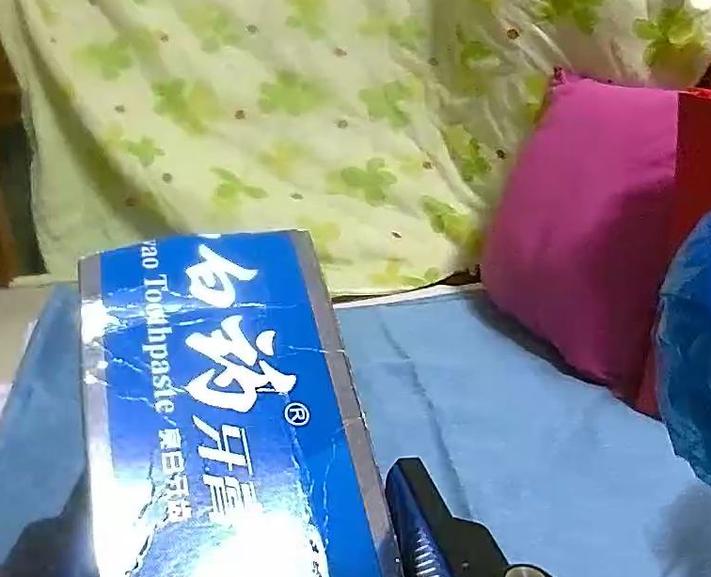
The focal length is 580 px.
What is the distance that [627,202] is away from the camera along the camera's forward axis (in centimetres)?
58.9

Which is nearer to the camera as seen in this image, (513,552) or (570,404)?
(513,552)

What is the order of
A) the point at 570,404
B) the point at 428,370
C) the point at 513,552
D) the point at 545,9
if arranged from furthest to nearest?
the point at 545,9 > the point at 428,370 > the point at 570,404 > the point at 513,552

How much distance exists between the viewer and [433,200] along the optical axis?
1.07m

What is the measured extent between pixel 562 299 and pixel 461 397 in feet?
0.56

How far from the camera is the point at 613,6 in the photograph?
0.71 meters

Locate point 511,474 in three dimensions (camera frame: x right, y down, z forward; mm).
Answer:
(145, 164, 491)

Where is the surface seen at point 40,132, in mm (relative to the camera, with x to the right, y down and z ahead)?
(-632, -335, 1028)

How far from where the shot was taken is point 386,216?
1.05 metres

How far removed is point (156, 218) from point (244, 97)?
11.43 inches

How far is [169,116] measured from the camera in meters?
1.03

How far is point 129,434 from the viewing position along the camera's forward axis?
0.310ft

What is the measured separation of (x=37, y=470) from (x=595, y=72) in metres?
0.93

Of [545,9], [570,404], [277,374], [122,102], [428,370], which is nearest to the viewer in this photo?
[277,374]

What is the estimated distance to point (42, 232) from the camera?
109.8cm

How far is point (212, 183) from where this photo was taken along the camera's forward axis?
101.1cm

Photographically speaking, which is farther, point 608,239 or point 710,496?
point 608,239

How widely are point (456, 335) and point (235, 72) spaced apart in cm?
66.4

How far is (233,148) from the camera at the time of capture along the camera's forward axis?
1060mm

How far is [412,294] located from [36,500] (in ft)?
2.15

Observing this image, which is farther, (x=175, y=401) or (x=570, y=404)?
(x=570, y=404)

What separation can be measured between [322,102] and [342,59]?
98mm

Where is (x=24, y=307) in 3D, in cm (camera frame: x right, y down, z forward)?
(-53.0, 2.7, 82.1)
